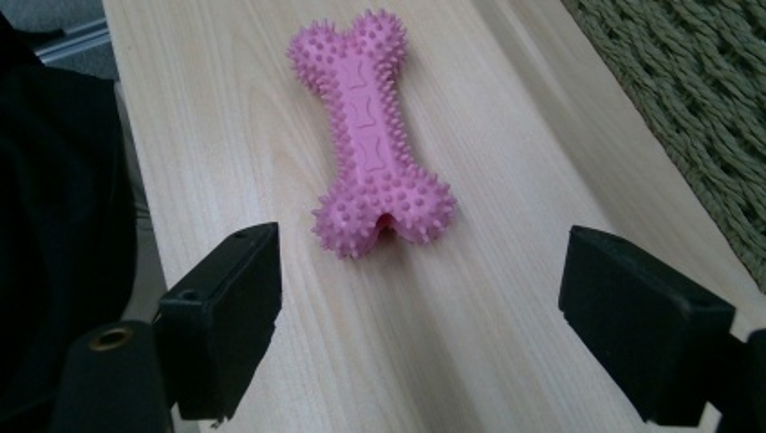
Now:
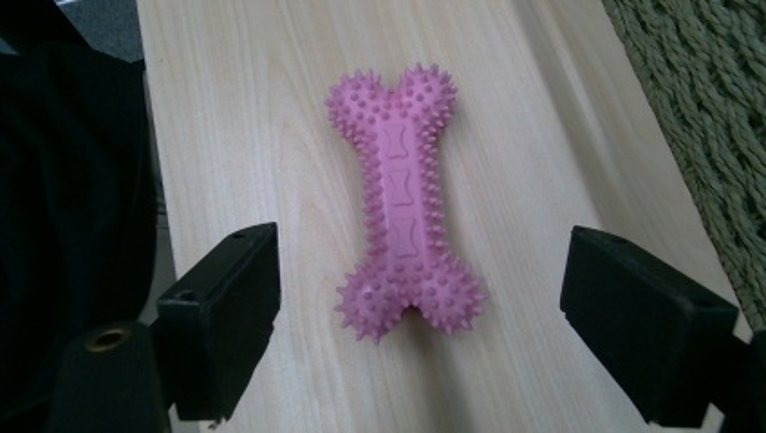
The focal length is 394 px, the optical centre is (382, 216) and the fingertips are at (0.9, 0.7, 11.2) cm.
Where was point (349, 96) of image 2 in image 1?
[307, 41]
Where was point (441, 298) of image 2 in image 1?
[411, 199]
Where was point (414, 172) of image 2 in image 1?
[374, 97]
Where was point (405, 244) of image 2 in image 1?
[372, 159]
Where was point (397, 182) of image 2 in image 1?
[359, 108]
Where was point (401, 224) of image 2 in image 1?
[367, 142]
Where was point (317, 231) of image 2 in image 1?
[290, 177]
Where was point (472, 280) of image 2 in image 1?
[439, 184]
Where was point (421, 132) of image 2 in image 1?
[377, 65]
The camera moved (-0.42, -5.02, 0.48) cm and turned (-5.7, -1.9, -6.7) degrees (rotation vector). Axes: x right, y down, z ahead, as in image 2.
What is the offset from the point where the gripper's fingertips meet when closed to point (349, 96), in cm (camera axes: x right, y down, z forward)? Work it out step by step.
In image 1: (307, 41)
Lens distortion: small
With the camera's turn undone = (307, 41) rotated by (5.7, 1.9, 6.7) degrees = (341, -14)
Shift in y = -14 - 96 = -110 px
Pixels from centre = -14 - 216 = -230 px
Depth = (focal length * move down - pixels from centre * move ahead) / shift = (394 * (-5.02) - (-230) * 0.48) / (-110) = (-1977.88 - (-110.4)) / (-110) = -1867.48 / (-110) = 17.0 cm
Right of the camera = (x - centre x) * depth / focal length = (349 - 382) * 17.0 / 394 = -1.4 cm
Down from the camera = (y - centre y) * depth / focal length = (96 - 216) * 17.0 / 394 = -5.2 cm
From the fingertips = (right, down, depth) - fingertips = (-1.4, -5.2, 17.0) - (0.9, 0.7, 11.2) = (-2.3, -5.9, 5.8) cm
Between the fingers? no
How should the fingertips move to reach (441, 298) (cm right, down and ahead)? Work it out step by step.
In image 1: (411, 199)
Lens distortion: small
With the camera's turn undone = (411, 199) rotated by (5.7, 1.9, 6.7) degrees = (429, 164)
Shift in y = 164 - 298 = -134 px
Pixels from centre = 164 - 216 = -52 px
Depth = (focal length * move down - pixels from centre * move ahead) / shift = (394 * (-5.02) - (-52) * 0.48) / (-134) = (-1977.88 - (-24.96)) / (-134) = -1952.92 / (-134) = 14.6 cm
Right of the camera = (x - centre x) * depth / focal length = (441 - 382) * 14.6 / 394 = 2.2 cm
Down from the camera = (y - centre y) * depth / focal length = (298 - 216) * 14.6 / 394 = 3.0 cm
From the fingertips = (right, down, depth) - fingertips = (2.2, 3.0, 14.6) - (0.9, 0.7, 11.2) = (1.3, 2.3, 3.4) cm
Between the fingers? no
